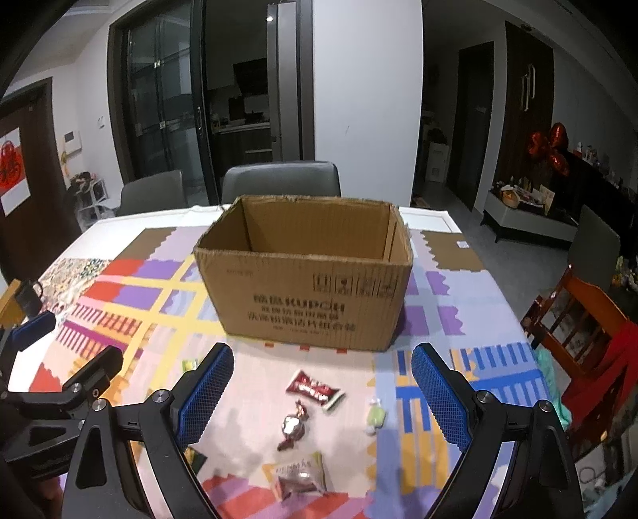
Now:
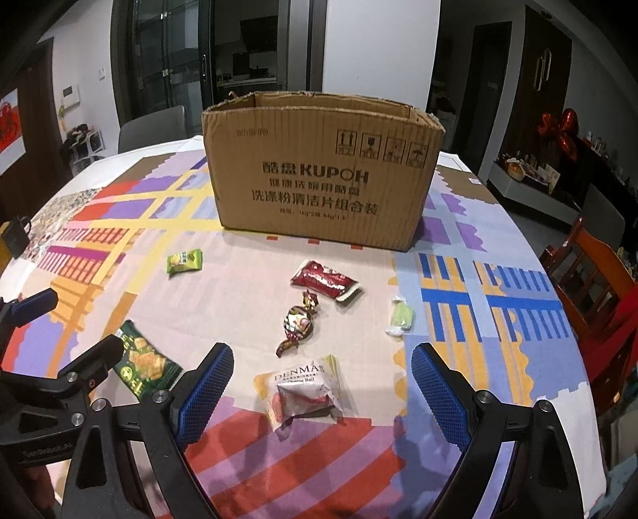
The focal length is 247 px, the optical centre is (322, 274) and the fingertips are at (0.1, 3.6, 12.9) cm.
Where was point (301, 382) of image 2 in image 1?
[294, 474]
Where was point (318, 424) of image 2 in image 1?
[308, 497]
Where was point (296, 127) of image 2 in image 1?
[277, 272]
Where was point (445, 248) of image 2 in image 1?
[423, 340]
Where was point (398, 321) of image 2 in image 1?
[372, 421]
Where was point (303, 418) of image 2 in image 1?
[298, 493]
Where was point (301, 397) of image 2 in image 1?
[295, 483]
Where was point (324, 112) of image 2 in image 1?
[300, 261]
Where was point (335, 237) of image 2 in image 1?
[322, 344]
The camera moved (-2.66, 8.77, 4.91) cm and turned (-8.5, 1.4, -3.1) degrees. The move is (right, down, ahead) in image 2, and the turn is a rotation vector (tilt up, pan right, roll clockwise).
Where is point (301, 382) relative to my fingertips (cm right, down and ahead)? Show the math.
In image 1: (294, 474)
Lens distortion: too large to triangulate
Depth ≈ 14.8 cm
Right of the camera ≈ -1.4 cm
Down from the camera ≈ 6.9 cm
From the fingertips = (right, down, depth) − fingertips = (-1.4, 6.9, 14.8) − (0.1, 3.6, 12.9) = (-1.5, 3.3, 1.9) cm
If I closed now, would that point be between the fingertips? no
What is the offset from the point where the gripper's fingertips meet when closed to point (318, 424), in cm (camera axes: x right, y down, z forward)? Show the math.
In image 1: (308, 497)
Lens distortion: too large to triangulate
Depth ≈ 15.5 cm
Right of the camera ≈ -0.3 cm
Down from the camera ≈ 10.9 cm
From the fingertips = (right, down, depth) − fingertips = (-0.3, 10.9, 15.5) − (0.1, 3.6, 12.9) = (-0.4, 7.3, 2.6) cm
If I closed now, would that point be between the fingertips? no
